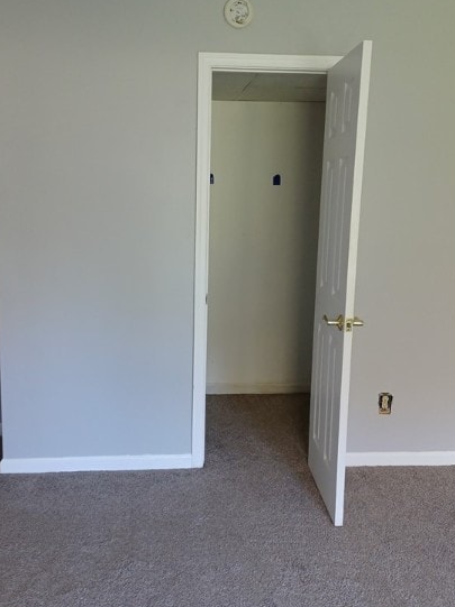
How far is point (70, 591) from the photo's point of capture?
1.99 meters

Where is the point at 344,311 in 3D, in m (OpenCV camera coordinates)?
(0.51, 0.03, 2.33)

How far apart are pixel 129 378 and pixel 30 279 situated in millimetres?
733

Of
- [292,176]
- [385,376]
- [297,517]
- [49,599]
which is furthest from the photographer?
[292,176]

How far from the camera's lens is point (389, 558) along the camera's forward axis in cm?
226

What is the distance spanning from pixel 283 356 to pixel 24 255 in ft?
7.40

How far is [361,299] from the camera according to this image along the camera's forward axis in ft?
9.43

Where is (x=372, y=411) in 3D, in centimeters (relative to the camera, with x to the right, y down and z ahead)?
(81, 61, 300)

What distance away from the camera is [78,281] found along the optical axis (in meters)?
2.70

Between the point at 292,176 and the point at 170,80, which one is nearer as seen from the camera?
the point at 170,80

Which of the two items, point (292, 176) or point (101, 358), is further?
point (292, 176)

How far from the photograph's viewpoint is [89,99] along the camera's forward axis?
254 cm

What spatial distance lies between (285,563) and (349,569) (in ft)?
0.85

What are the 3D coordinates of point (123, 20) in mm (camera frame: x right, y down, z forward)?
(-506, -1368, 2489)

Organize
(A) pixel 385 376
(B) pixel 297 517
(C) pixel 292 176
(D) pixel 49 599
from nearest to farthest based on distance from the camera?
1. (D) pixel 49 599
2. (B) pixel 297 517
3. (A) pixel 385 376
4. (C) pixel 292 176

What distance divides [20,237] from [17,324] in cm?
46

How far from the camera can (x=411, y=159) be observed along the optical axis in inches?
109

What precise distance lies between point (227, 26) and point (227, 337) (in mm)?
2255

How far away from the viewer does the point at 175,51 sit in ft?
8.33

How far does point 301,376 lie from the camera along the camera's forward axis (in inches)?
167

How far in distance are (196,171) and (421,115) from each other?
1197mm

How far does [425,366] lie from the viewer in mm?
2988

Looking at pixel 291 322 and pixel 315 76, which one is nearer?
pixel 315 76
